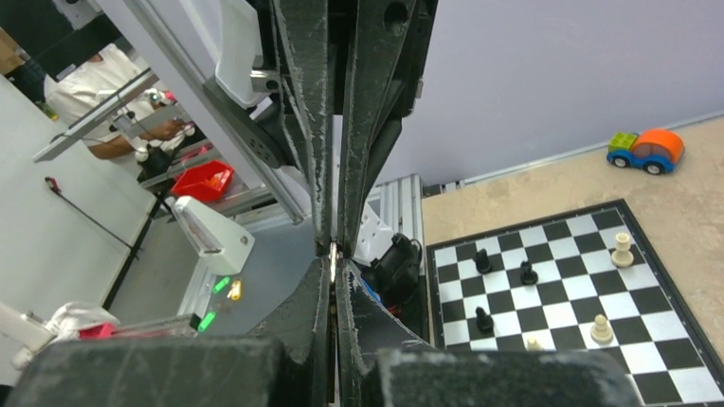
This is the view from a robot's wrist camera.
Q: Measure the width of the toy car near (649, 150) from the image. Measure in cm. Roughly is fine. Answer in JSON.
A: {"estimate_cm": 6}
